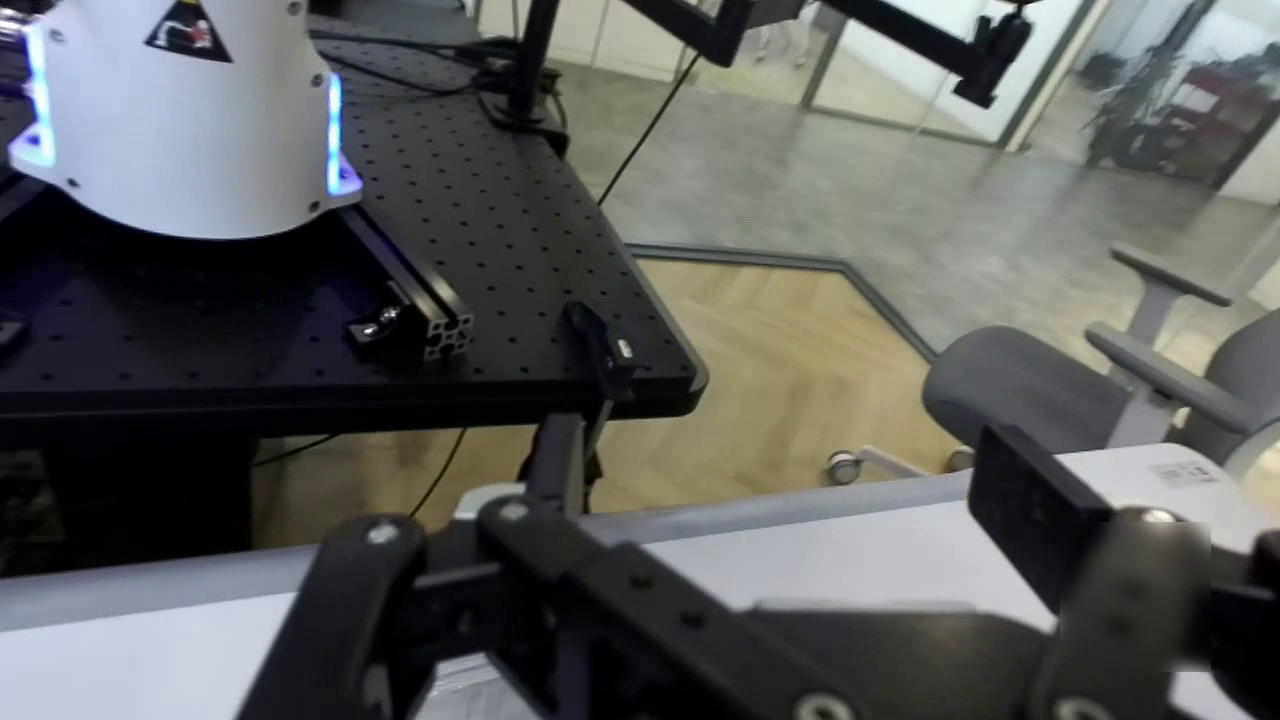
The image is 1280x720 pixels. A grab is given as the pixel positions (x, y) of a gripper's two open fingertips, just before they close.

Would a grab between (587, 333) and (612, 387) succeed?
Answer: No

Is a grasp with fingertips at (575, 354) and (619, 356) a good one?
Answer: Yes

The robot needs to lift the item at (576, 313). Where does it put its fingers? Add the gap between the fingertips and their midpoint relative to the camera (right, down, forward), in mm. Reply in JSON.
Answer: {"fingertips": [[570, 390], [658, 388]], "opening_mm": 63, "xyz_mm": [-18, 16, 472]}

